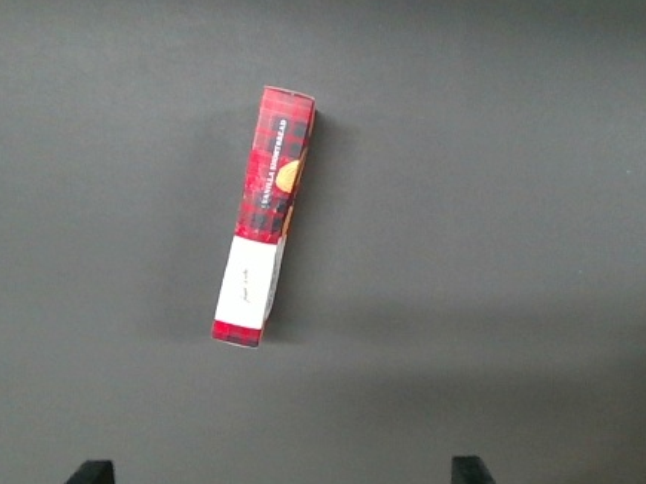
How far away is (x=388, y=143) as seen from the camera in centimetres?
53.7

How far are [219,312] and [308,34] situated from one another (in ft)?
0.848

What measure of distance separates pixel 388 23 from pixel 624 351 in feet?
1.282

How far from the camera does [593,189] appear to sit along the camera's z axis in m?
0.547

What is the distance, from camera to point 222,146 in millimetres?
533

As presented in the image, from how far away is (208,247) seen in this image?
546 mm

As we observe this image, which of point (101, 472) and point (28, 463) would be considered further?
point (28, 463)

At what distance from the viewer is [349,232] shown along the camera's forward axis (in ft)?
1.799

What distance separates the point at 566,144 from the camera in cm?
54.1

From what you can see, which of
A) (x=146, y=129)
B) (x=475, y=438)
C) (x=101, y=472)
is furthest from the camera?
(x=475, y=438)

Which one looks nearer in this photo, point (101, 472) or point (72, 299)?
point (101, 472)

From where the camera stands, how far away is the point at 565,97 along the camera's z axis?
0.536m

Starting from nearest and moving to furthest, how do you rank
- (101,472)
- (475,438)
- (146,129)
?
1. (101,472)
2. (146,129)
3. (475,438)

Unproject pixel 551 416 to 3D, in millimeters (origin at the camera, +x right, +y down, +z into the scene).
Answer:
(233, 178, 575)

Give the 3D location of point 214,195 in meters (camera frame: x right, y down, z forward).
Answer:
(-0.101, -0.043, 0.539)

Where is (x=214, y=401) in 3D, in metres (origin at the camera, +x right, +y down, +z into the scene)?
(-0.108, 0.160, 0.565)

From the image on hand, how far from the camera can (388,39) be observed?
526 millimetres

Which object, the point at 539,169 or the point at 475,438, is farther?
the point at 475,438

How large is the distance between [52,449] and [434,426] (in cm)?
38.9

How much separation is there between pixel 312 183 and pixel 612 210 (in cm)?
28.7

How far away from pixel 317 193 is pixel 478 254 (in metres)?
0.165

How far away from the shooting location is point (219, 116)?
530 millimetres

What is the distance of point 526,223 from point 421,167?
0.378ft
